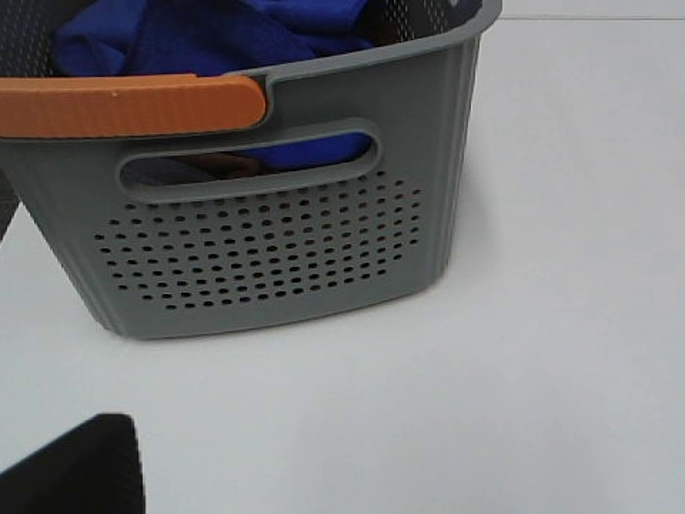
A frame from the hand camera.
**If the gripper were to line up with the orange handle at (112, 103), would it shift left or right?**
It's left for the orange handle at (112, 103).

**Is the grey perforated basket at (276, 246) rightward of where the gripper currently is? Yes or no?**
no

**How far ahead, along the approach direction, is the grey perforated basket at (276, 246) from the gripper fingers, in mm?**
262 millimetres forward.

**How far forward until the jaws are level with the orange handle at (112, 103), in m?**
The orange handle at (112, 103): 0.20 metres.

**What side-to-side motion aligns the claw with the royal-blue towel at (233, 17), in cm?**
Something like 11 centimetres left.

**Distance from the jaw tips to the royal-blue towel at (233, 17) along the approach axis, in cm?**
That'd be 37 centimetres.

